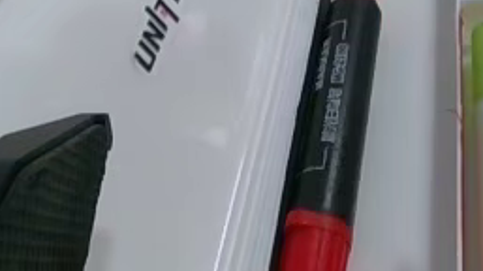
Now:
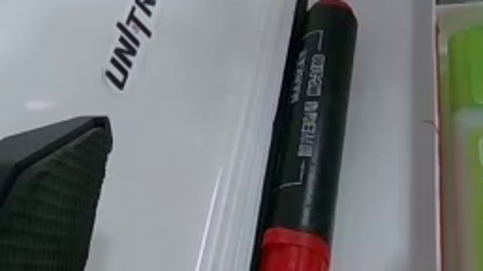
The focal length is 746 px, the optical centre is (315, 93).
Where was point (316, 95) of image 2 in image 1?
[340, 82]
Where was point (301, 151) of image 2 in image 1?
[324, 137]
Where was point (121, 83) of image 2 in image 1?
[148, 65]
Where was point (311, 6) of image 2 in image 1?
out of view
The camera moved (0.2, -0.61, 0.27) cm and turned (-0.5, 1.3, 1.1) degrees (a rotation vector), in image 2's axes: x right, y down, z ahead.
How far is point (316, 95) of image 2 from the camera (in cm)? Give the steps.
In image 1: (340, 82)
Lens distortion: small
Corrected for the turn = (340, 82) rotated by (0.5, -1.3, -1.1) degrees = (323, 75)
Disparity in y = 75 - 95 = -20 px
Pixels from centre = 75 - 93 = -18 px
Depth = (focal length * move down - pixels from centre * move ahead) / disparity = (746 * (-0.61) - (-18) * 0.27) / (-20) = (-455.06 - (-4.86)) / (-20) = -450.2 / (-20) = 22.5 cm
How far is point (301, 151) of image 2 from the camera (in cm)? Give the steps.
In image 1: (324, 137)
Lens distortion: small
Corrected for the turn = (324, 137) rotated by (0.5, -1.3, -1.1) degrees = (308, 130)
Disparity in y = 130 - 151 = -21 px
Pixels from centre = 130 - 93 = 37 px
Depth = (focal length * move down - pixels from centre * move ahead) / disparity = (746 * (-0.61) - 37 * 0.27) / (-21) = (-455.06 - 9.99) / (-21) = -465.05 / (-21) = 22.1 cm
